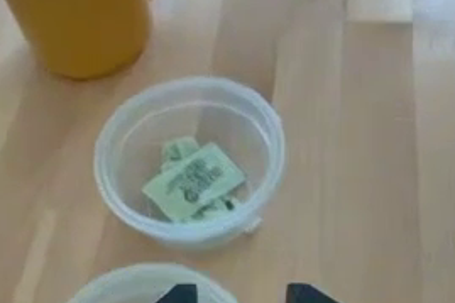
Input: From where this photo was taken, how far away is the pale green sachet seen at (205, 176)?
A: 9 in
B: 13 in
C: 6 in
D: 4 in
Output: B: 13 in
